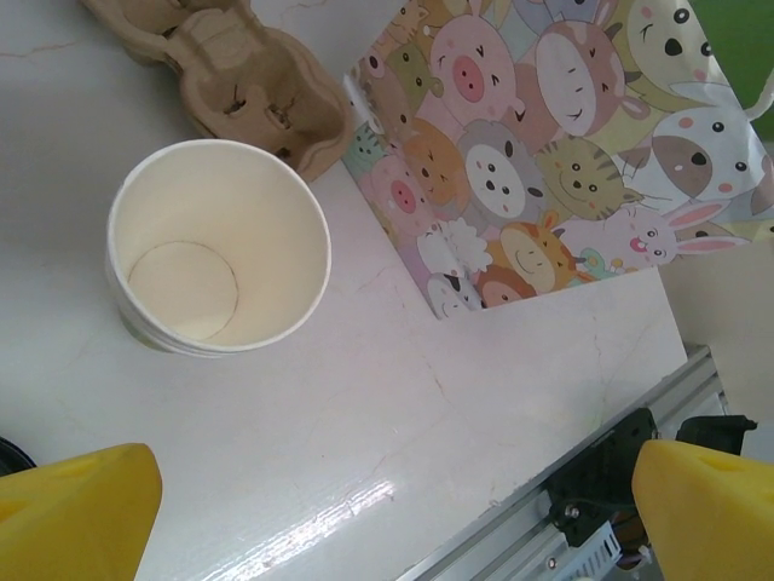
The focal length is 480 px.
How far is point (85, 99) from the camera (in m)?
0.303
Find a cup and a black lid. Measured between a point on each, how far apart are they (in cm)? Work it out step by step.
Cup: pixel (219, 239), depth ≈ 27.3 cm
Black lid: pixel (15, 460), depth ≈ 22.1 cm
Difference across the image ≈ 13.4 cm
Depth difference = 27.3 - 22.1 = 5.2 cm
Total distance = sqrt(difference across the image^2 + depth difference^2) = sqrt(13.4^2 + 5.2^2) = 14.4 cm
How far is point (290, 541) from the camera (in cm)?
31.6
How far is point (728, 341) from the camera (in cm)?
67.7
